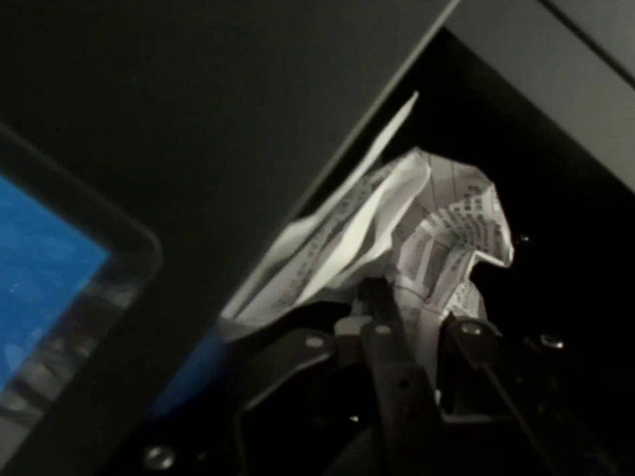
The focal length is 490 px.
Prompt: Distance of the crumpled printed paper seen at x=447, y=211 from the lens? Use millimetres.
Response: Roughly 154 millimetres.

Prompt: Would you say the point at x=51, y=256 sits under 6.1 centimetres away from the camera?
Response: No

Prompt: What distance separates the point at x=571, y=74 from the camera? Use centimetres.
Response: 11.5 centimetres from the camera.

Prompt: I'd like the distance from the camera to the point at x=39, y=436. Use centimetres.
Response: It's 8.4 centimetres away.

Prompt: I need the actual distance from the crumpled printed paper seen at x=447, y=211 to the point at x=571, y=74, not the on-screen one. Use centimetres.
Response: My estimate is 5.3 centimetres.

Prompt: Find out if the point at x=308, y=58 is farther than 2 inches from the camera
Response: Yes

